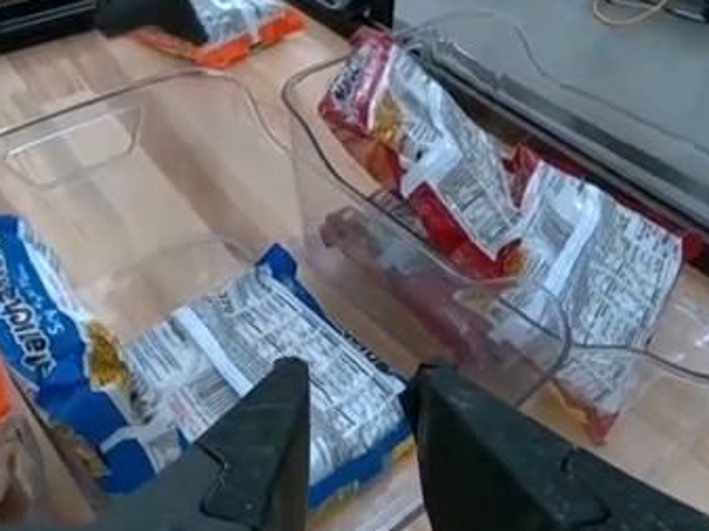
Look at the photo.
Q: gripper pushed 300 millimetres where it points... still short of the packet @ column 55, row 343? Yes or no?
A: No
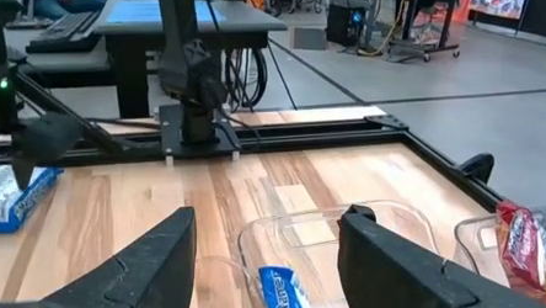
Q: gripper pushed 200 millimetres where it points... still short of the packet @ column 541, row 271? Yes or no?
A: No
